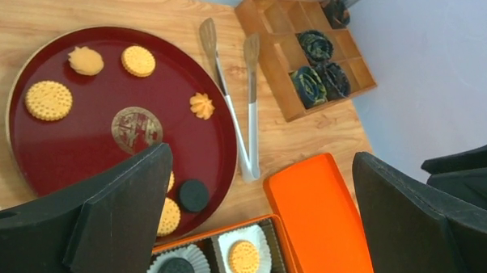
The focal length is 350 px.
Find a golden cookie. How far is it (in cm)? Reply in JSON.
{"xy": [49, 96], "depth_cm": 40.3}
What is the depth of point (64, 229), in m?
0.07
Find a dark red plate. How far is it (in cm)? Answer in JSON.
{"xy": [130, 112], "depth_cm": 47.5}
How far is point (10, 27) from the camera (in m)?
0.42
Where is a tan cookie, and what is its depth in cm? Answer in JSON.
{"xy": [244, 257], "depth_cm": 48.9}
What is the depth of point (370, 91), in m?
0.93
